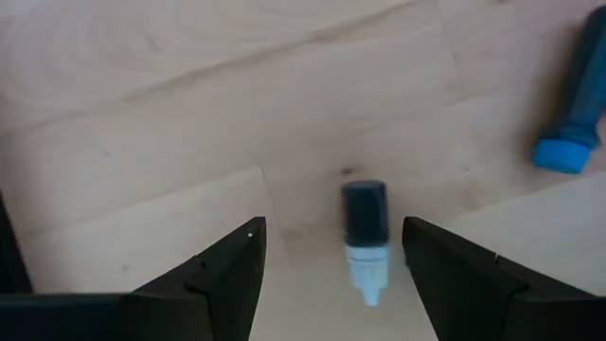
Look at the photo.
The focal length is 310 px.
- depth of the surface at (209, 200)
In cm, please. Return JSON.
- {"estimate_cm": 13.7}
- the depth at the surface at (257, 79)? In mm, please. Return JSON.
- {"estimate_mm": 135}
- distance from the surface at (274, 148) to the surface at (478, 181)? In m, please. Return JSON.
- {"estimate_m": 0.091}
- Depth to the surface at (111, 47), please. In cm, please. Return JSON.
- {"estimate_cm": 13.5}
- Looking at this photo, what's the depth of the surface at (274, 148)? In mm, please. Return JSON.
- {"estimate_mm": 136}
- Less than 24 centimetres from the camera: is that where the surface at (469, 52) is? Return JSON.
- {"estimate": true}
